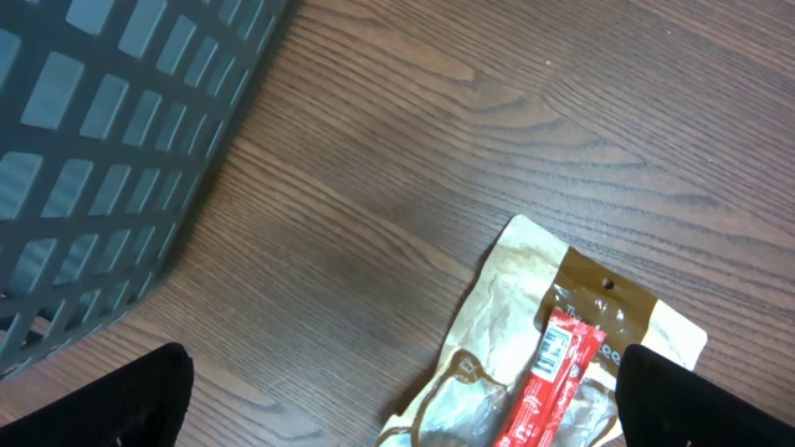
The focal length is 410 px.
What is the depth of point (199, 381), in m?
0.309
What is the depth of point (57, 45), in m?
0.129
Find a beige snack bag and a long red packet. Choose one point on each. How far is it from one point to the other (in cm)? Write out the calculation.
Beige snack bag: at (539, 278), depth ≈ 27.9 cm
Long red packet: at (573, 339), depth ≈ 26.0 cm
Gap in the image plane ≈ 4.0 cm
Depth gap = 27.9 - 26.0 = 1.9 cm
Distance = √(gap in the image plane² + depth gap²) = √(4.0² + 1.9²) = 4.4 cm
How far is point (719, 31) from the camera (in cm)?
26.9
